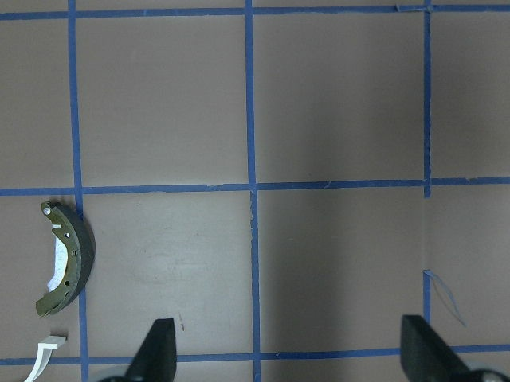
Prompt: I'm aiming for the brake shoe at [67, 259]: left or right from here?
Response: left

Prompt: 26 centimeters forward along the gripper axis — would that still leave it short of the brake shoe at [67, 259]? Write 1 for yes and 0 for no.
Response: 1

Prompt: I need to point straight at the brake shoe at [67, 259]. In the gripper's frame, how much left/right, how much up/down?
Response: left: 27.1 centimeters, then down: 7.1 centimeters

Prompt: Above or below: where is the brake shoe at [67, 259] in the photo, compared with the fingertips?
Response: above

